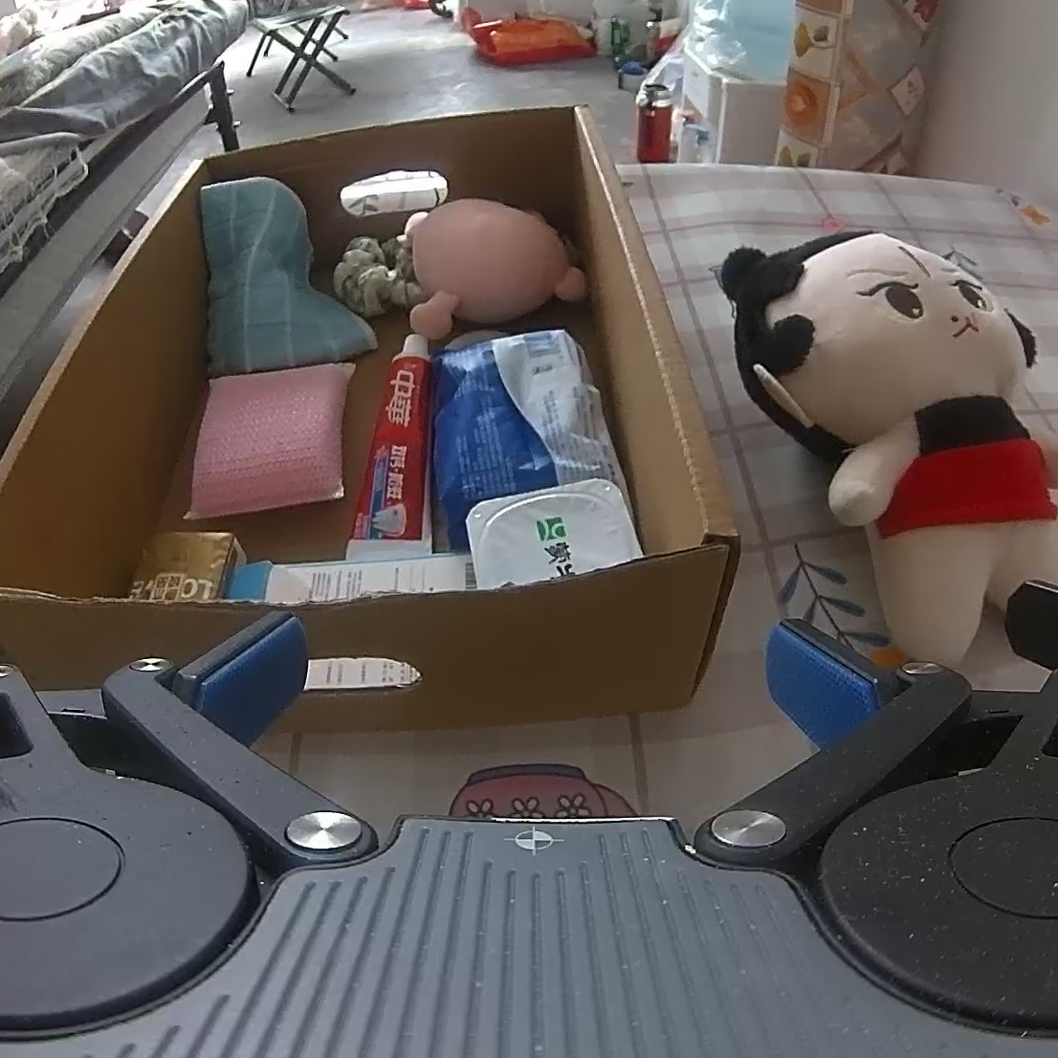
Operator: Reading the picture upward from its lower edge, which comes last, the toothpaste tube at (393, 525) or the pink plush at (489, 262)?
Robot: the pink plush
Operator: Treated as a south-up map, would the pink plush lie to the north of the toothpaste tube?
Robot: no
